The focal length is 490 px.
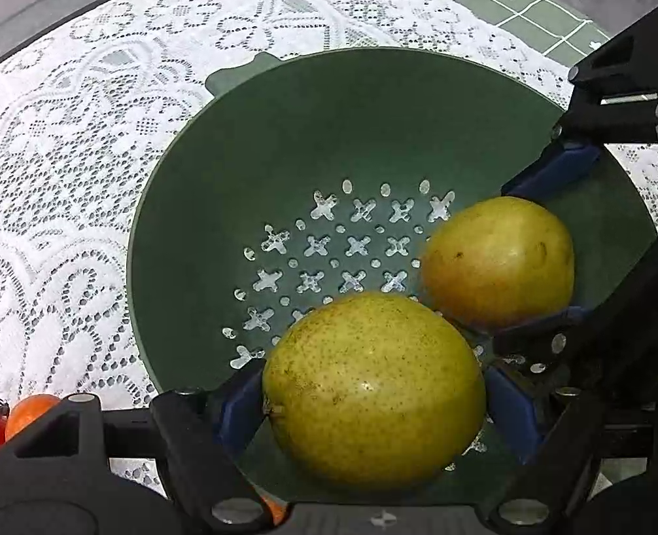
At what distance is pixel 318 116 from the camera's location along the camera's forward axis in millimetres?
215

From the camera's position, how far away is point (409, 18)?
13.68 inches

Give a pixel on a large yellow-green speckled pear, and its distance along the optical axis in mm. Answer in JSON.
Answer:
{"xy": [374, 392], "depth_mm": 118}

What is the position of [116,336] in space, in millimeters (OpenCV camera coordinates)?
(-105, 34, 222)

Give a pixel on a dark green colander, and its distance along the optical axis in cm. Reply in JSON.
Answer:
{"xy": [315, 130], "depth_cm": 21.9}

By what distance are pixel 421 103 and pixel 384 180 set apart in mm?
49

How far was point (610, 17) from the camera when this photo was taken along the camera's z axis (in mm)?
1120

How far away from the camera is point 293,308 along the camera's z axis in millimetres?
231

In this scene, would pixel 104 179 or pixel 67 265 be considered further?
pixel 104 179

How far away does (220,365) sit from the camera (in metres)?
0.189

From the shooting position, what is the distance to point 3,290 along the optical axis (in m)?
0.230

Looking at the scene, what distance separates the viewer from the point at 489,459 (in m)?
0.181

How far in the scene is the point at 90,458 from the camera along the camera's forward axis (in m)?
0.072

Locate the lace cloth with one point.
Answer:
(53, 183)

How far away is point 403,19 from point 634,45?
24.3 centimetres

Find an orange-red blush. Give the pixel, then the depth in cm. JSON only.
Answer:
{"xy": [498, 261], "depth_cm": 17.9}

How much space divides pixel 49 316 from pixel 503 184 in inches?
9.54

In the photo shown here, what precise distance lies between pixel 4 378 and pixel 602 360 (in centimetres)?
26.5

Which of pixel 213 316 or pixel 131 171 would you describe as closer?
pixel 213 316

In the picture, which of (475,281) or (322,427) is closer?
(322,427)

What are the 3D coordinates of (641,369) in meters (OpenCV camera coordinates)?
(0.086, 0.029, 0.114)
